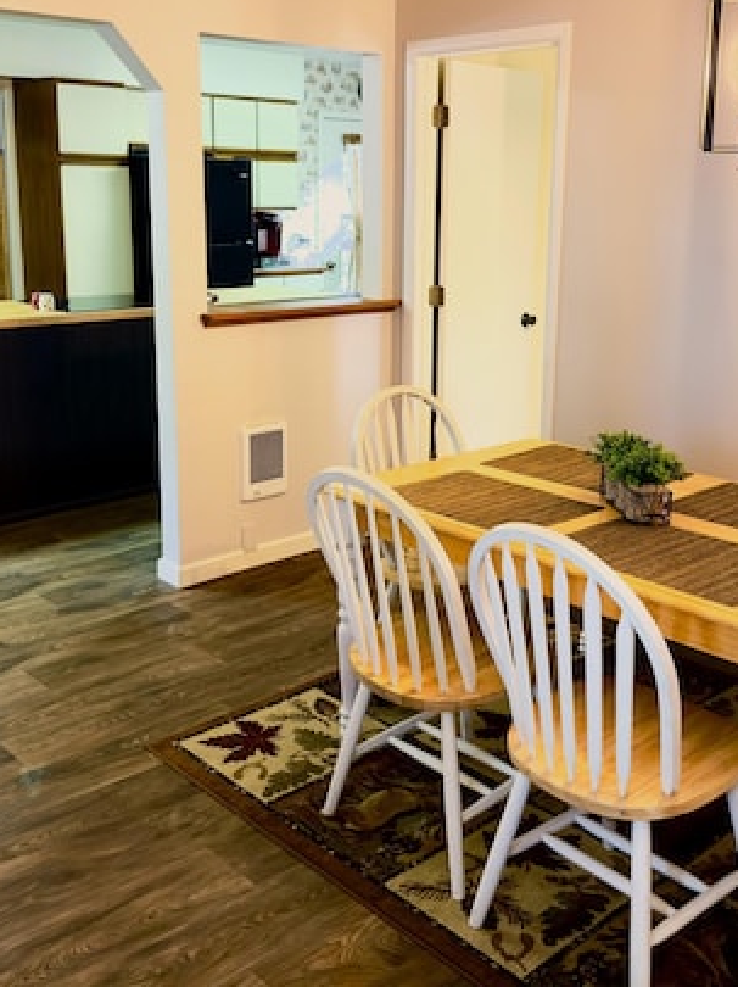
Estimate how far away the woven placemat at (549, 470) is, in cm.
305.1
